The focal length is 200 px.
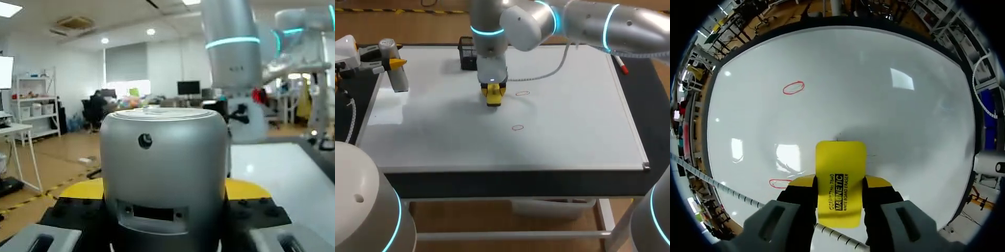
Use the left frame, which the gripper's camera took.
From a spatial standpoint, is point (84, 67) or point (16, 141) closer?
point (16, 141)

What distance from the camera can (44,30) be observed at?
12.391 feet

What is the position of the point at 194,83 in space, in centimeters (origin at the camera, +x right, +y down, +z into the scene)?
(68.0, -103.7, 492.8)

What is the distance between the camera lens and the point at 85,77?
5.470 m

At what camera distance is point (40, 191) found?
1815mm

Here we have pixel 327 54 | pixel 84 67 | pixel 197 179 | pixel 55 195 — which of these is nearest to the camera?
pixel 197 179

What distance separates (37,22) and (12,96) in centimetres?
171.0

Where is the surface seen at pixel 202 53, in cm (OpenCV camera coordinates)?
(89.7, -181.1, 488.1)

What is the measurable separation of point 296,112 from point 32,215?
5.183 m

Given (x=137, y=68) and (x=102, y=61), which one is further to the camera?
(x=102, y=61)

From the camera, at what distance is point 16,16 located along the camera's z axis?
2703 millimetres

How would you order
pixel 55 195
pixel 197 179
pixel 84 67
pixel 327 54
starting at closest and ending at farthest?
1. pixel 197 179
2. pixel 55 195
3. pixel 327 54
4. pixel 84 67

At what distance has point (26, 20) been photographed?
302.9 cm

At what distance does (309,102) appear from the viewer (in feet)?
11.840

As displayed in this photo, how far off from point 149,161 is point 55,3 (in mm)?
3807

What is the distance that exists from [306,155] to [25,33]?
5503mm

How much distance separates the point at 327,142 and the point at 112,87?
5.321 meters

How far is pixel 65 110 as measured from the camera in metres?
4.994

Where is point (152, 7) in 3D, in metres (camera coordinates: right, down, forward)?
(-0.296, -2.259, 3.440)

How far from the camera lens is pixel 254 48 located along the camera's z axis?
30.6 cm

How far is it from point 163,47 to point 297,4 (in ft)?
11.601

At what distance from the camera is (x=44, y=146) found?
3592 mm

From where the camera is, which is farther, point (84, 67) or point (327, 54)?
point (84, 67)
